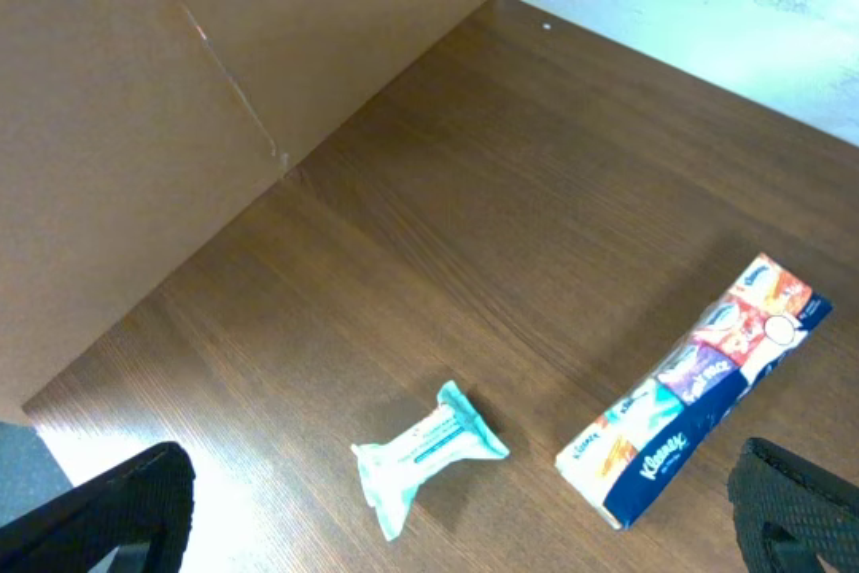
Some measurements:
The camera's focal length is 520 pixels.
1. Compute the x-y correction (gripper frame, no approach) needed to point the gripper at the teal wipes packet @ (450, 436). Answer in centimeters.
Left 2.6 cm, then down 23.4 cm.
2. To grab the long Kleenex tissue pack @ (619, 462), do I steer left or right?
Right.
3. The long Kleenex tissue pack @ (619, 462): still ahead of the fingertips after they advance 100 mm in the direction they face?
Yep.
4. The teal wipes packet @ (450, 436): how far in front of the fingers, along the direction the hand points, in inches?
10.5 in.
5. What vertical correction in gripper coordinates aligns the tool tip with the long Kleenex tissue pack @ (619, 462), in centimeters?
Down 22.7 cm.
